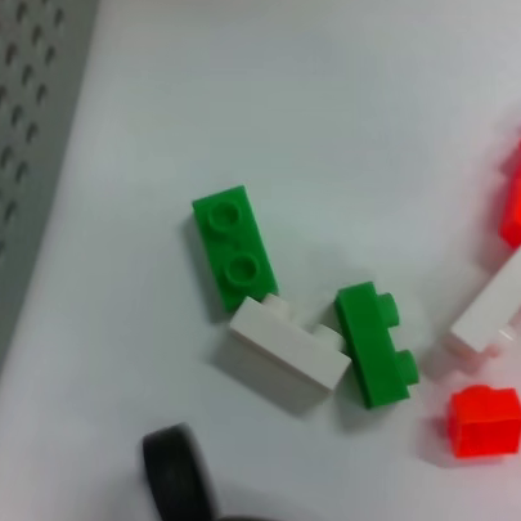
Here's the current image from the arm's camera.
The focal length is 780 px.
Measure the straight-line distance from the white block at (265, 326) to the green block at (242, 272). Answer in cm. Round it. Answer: ~2 centimetres
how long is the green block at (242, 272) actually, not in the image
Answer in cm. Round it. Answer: It's about 3 centimetres long.
